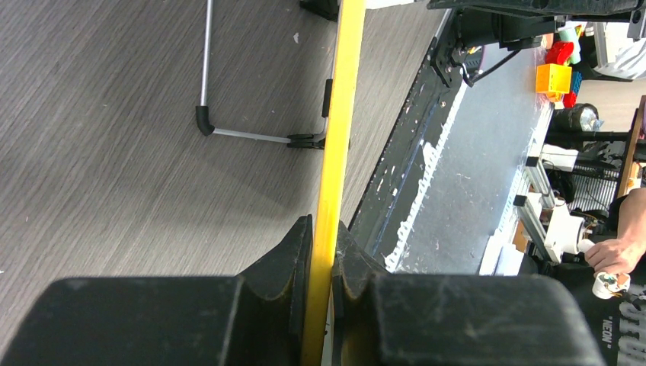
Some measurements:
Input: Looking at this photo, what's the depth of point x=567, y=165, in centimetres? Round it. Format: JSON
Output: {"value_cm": 337}
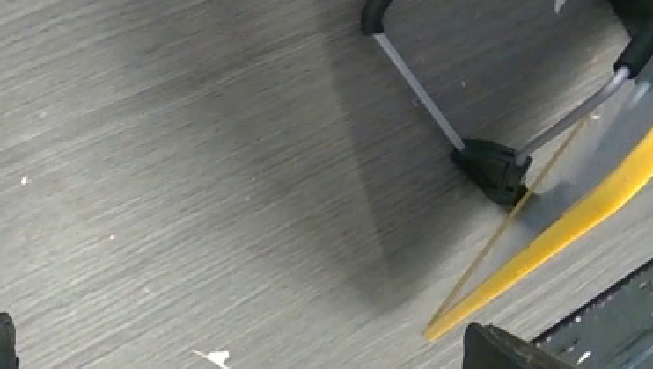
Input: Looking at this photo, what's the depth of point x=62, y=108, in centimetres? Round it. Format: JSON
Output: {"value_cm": 31}
